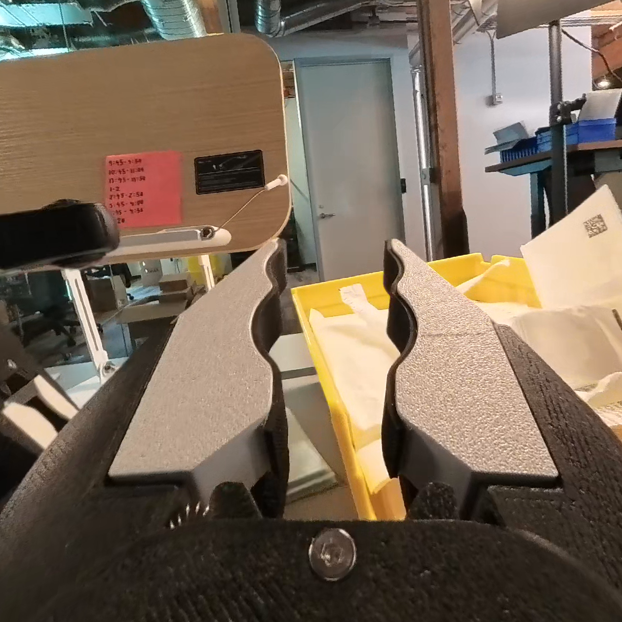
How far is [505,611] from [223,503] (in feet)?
0.127

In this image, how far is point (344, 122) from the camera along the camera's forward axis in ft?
12.875

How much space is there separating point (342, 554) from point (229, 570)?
1.4 centimetres

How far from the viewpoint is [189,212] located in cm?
39.9

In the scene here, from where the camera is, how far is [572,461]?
0.064 m

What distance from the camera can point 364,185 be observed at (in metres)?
4.072

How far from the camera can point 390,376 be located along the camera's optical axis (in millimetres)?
82

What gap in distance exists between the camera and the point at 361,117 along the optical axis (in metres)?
3.930

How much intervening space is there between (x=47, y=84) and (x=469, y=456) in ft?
1.776

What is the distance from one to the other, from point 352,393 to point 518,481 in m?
0.153

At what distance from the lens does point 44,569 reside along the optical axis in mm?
58

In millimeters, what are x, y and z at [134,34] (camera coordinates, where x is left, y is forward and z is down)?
(1724, 3843, -2751)

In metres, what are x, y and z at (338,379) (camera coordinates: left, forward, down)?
(-0.017, 0.227, 0.037)

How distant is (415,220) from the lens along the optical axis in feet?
13.593

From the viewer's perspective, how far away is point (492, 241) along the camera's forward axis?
4.523 m

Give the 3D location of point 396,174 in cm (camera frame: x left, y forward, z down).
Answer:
(-94.1, 408.9, -147.7)

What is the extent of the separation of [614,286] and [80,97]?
1.673 feet
